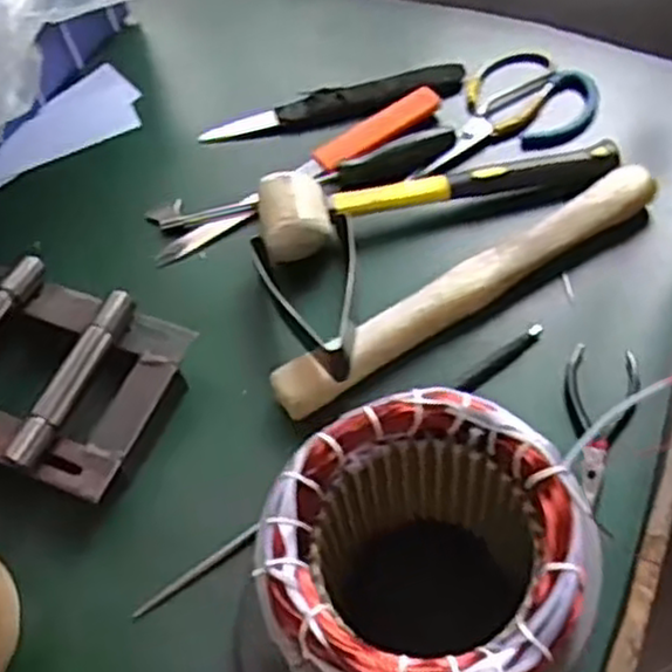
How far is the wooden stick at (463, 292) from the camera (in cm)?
61.9
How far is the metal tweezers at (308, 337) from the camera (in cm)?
61.1
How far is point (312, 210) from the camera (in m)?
0.646
